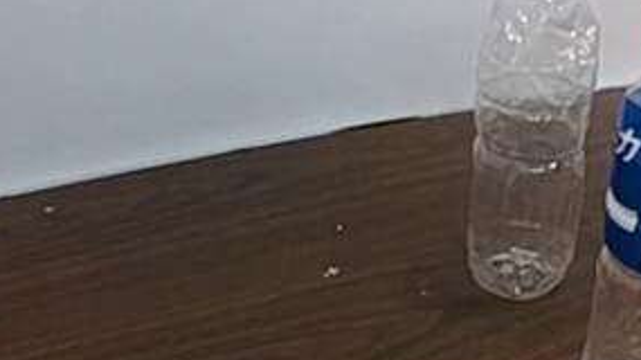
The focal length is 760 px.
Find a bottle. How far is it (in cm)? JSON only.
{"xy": [538, 52], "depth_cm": 35.9}
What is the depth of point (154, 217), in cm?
49.7
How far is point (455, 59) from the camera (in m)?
0.67
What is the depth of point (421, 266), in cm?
46.6
